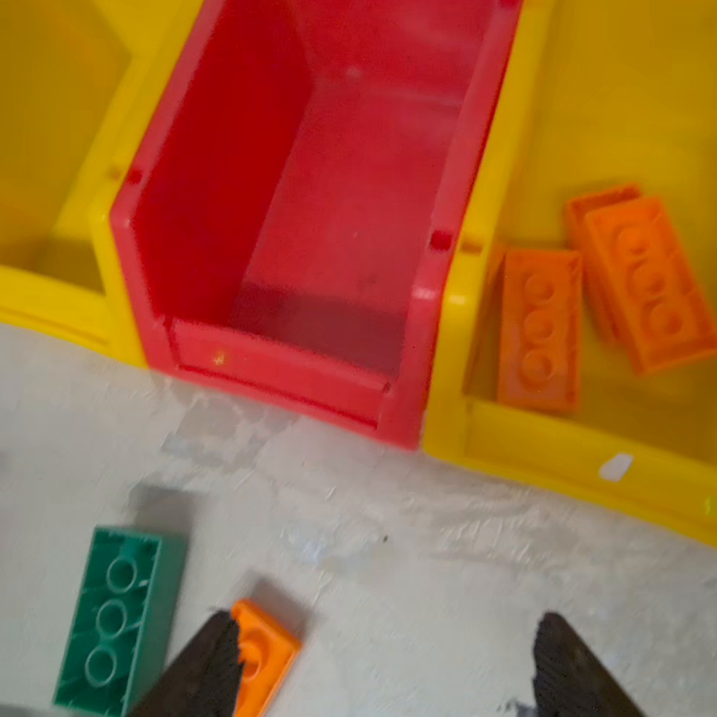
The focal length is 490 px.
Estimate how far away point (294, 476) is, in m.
0.219
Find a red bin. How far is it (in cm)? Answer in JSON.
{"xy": [290, 205], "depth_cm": 24.7}
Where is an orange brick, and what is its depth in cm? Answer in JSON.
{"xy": [541, 304], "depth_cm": 20.0}
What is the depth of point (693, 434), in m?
0.195
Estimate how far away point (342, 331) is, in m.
0.228
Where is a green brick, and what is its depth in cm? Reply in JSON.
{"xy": [131, 582], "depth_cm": 19.7}
